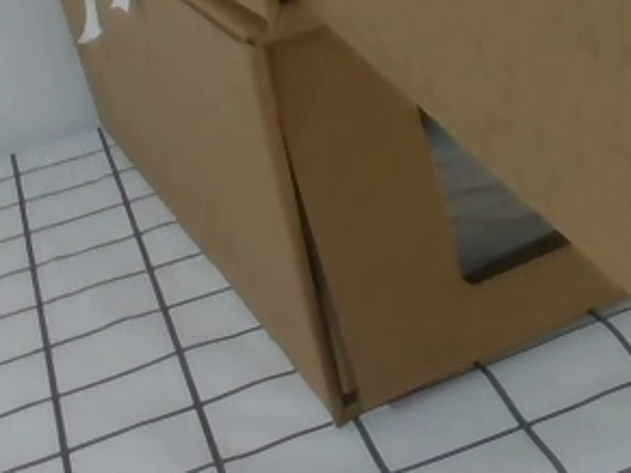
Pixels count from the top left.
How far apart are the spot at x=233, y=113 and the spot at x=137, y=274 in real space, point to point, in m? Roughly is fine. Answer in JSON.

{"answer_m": 0.17}

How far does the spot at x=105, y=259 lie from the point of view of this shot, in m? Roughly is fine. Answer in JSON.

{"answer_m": 0.61}

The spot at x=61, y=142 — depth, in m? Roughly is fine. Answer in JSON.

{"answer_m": 0.74}

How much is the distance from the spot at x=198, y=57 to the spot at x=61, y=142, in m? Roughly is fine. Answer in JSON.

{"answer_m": 0.31}

